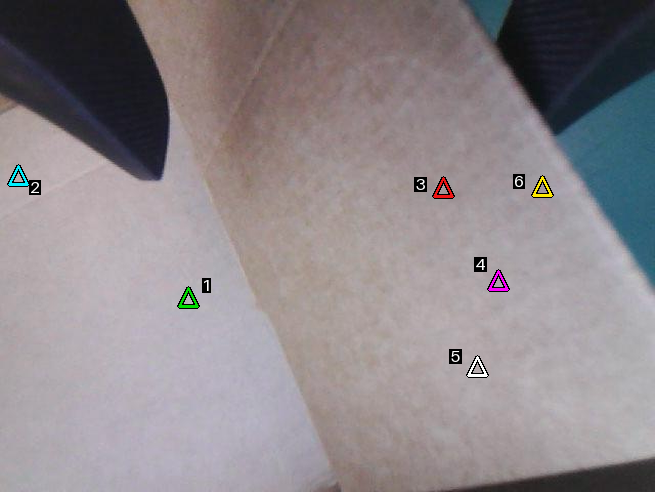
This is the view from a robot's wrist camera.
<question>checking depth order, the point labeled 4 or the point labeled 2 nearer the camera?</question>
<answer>The closer one is the point labeled 4.</answer>
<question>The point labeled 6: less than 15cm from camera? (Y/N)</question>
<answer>Y</answer>
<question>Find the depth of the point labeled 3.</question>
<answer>Somewhere near 8.8cm.</answer>
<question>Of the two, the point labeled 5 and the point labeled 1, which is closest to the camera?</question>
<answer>I'd say the point labeled 5.</answer>
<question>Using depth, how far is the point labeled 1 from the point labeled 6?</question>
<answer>It's about 14.9cm.</answer>
